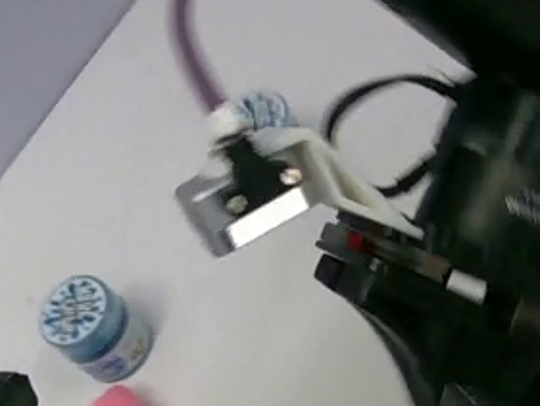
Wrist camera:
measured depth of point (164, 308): 64 centimeters
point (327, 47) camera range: 76 centimeters
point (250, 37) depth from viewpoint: 80 centimeters
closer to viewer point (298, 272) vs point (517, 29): point (517, 29)
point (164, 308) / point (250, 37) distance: 31 centimeters
